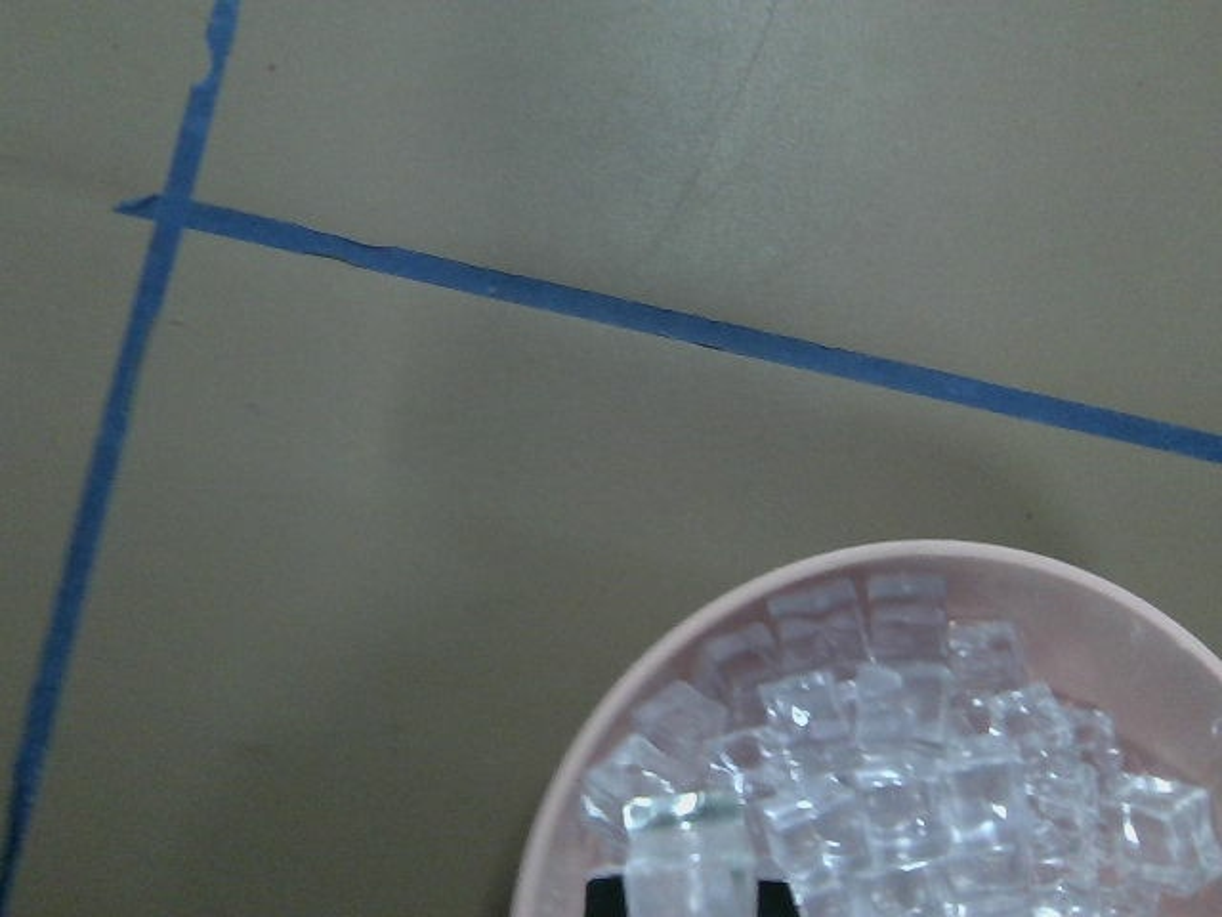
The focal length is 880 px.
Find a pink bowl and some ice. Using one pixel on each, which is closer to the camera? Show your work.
Pink bowl: at (1104, 648), depth ≈ 23.6 cm
Ice: at (690, 868), depth ≈ 14.8 cm
Comparison: 14.8 < 23.6
Closer to the camera: ice
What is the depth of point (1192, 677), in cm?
22.0
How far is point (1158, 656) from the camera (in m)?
0.224
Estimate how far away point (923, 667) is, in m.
0.242
